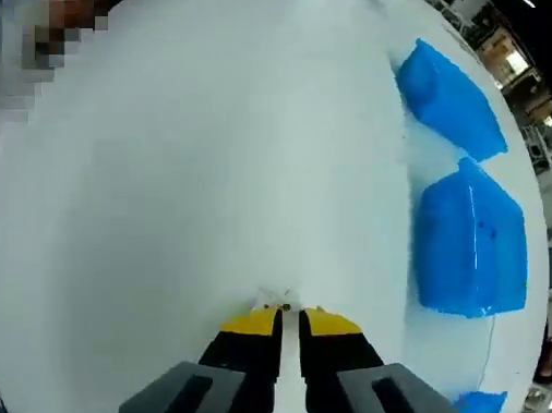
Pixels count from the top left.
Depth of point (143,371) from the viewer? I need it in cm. about 9.5 centimetres
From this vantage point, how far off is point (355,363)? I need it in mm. about 62 millimetres
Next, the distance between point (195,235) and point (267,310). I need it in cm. about 5.9 centimetres
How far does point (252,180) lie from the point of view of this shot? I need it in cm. about 14.6 centimetres
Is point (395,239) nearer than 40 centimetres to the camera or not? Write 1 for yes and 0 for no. 1
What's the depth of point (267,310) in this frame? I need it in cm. about 10.3 centimetres
